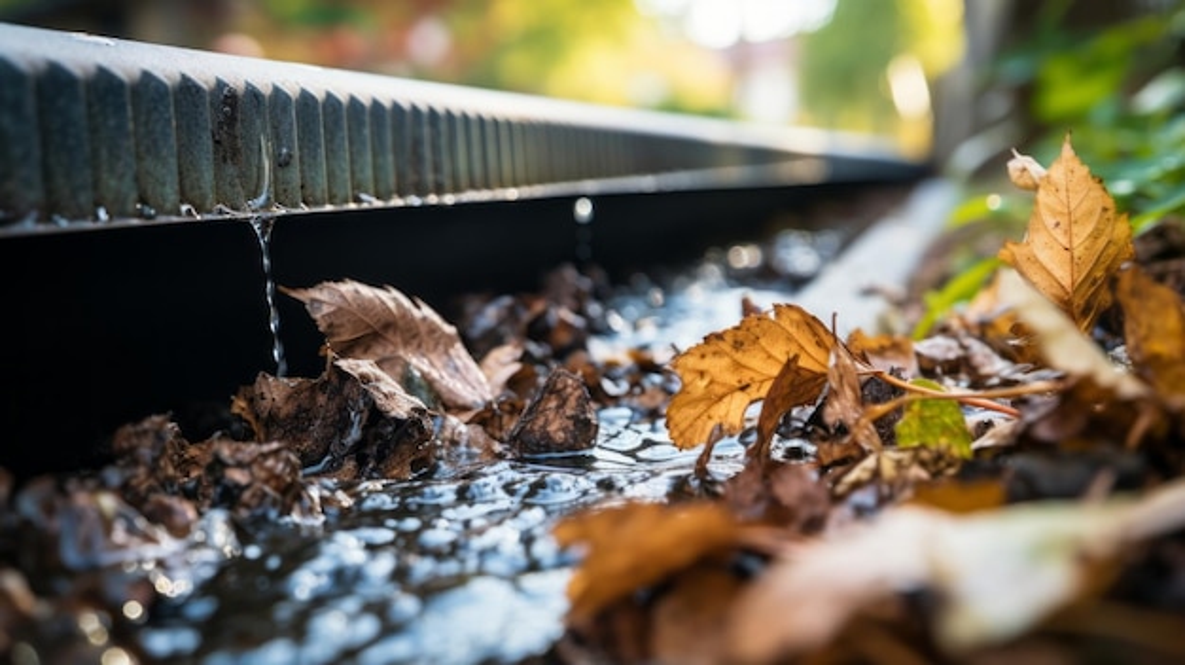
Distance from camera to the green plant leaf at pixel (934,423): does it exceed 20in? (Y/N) N
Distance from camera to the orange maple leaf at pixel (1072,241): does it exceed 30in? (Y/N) N
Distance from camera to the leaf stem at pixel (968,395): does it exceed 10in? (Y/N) Y
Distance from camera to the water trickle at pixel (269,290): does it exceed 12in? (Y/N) Y
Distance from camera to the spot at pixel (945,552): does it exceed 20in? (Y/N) N
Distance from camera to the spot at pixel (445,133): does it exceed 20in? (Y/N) Y
